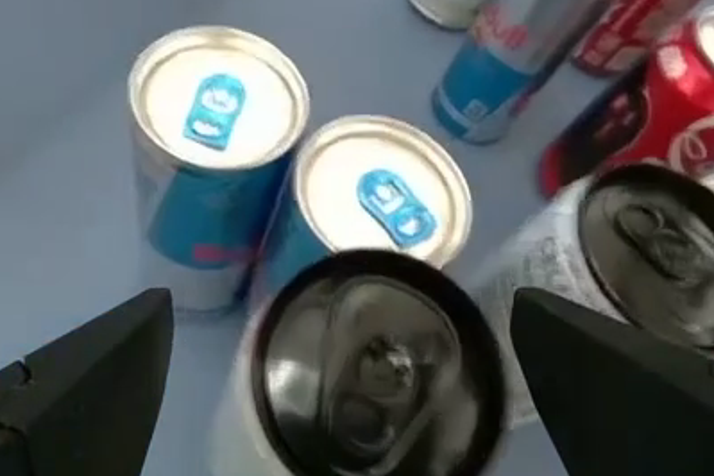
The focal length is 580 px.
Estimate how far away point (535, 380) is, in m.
0.10
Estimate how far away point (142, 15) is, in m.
0.37
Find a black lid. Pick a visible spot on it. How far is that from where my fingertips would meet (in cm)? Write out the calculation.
Where the fingertips would meet: at (343, 314), depth ≈ 11.0 cm
Black lid: at (378, 369), depth ≈ 12.2 cm
Forward = object depth - fingertip depth = 12.2 - 11.0 = 1.2 cm
Right of the fingertips ≈ 0.9 cm
Down from the fingertips ≈ 1.4 cm
Total distance = √(forward² + right² + down²) = √(1.2² + 0.9² + 1.4²) = 2.1 cm
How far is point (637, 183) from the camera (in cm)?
16.2
